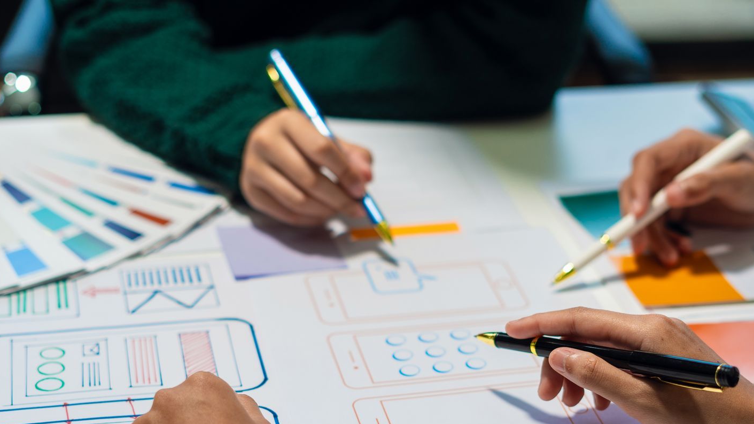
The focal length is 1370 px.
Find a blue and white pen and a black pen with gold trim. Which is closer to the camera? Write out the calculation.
Blue and white pen: pixel (318, 120), depth ≈ 82.3 cm
Black pen with gold trim: pixel (631, 361), depth ≈ 63.8 cm
Compare the depths: 63.8 < 82.3
Answer: black pen with gold trim
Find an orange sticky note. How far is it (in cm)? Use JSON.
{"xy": [676, 281], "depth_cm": 79.8}
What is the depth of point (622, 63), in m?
1.025
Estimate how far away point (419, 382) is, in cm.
69.2
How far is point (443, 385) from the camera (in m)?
0.690
